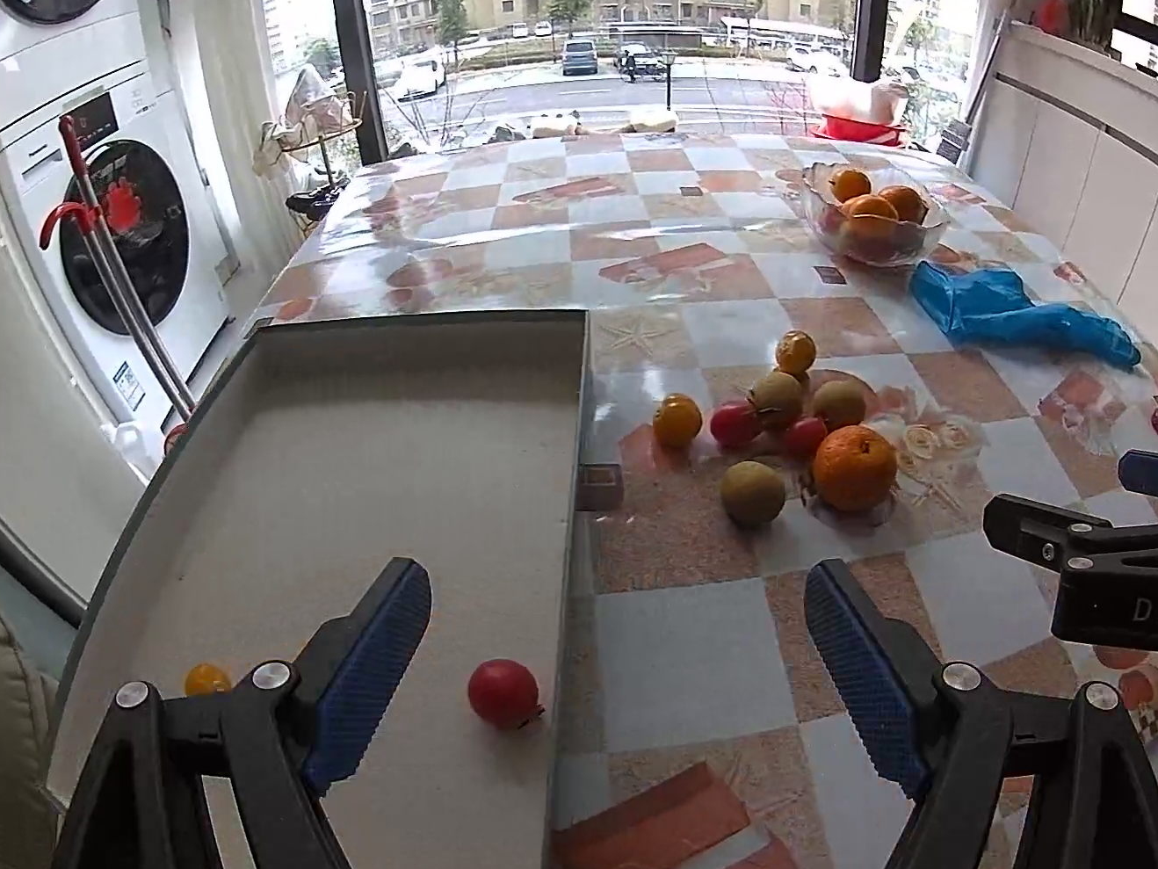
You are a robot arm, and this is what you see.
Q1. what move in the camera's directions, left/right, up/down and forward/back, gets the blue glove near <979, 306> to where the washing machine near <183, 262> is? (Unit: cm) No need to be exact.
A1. Left by 143 cm, up by 35 cm, forward by 77 cm.

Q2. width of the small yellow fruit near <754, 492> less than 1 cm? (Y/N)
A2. N.

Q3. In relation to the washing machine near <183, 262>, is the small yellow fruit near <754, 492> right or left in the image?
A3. Right.

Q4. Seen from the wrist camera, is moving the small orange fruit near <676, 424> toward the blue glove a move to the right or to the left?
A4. Right.

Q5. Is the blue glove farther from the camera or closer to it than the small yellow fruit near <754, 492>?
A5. Farther.

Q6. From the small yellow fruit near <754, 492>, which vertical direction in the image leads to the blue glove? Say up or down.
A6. Up.

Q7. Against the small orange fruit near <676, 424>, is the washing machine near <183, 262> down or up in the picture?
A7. Up.

